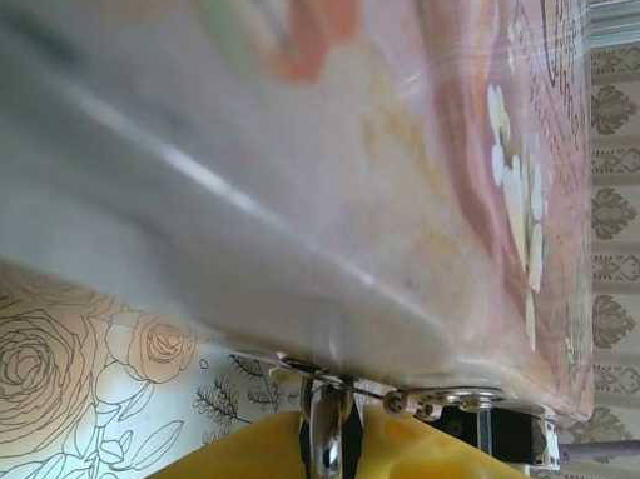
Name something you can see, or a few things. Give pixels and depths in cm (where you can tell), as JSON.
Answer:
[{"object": "padlock", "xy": [327, 454], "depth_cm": 7.3}, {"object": "pink tin", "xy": [294, 141]}]

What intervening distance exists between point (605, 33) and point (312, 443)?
761 mm

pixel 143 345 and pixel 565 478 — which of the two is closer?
pixel 143 345

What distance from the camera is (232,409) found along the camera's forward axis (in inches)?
6.67

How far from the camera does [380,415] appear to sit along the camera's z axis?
85 mm

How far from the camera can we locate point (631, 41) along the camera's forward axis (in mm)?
647

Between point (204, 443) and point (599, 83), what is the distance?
27.99 inches

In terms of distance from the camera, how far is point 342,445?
0.07 metres

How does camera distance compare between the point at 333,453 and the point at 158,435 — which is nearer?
the point at 333,453

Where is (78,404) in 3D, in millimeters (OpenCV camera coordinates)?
(-57, 39, 114)

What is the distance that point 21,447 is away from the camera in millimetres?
102

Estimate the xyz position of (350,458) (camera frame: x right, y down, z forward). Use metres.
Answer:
(0.005, 0.034, 0.074)

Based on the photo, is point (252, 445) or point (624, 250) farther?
point (624, 250)

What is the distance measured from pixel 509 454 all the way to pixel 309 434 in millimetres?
152

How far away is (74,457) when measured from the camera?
4.46 inches

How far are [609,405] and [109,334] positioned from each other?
65.4 cm

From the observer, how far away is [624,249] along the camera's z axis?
616 mm

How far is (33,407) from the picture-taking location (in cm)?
10.4
